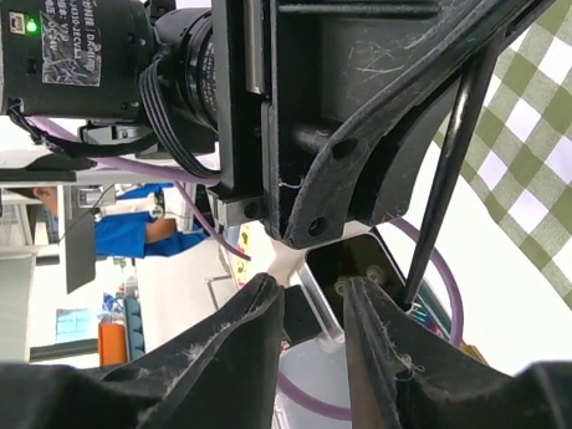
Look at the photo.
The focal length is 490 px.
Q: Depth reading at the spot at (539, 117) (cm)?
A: 33.6 cm
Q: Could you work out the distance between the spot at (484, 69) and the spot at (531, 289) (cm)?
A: 28.1 cm
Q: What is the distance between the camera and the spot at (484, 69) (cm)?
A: 12.0 cm
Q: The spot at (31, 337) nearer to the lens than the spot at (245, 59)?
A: no
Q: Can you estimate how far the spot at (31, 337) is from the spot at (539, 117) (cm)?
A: 324.4 cm
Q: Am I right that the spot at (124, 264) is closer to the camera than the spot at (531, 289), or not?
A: no
